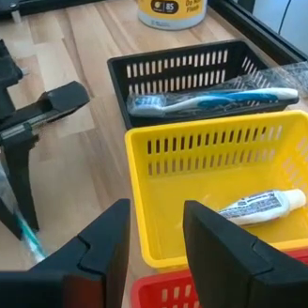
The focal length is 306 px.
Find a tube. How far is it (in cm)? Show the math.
Pixel: (263, 204)
Endpoints: (258, 193), (267, 221)
Apparent span = √((267 − 258)² + (221 − 193)²) = 29 px
Actual span ≈ 2.2 cm
Depth = focal length × actual span ÷ apparent span = 306 × 2.2 ÷ 29 = 23.2 cm
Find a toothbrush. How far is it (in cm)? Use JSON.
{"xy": [211, 99], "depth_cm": 29.1}
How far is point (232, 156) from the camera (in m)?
0.273
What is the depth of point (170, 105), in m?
0.303
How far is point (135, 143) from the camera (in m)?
0.245
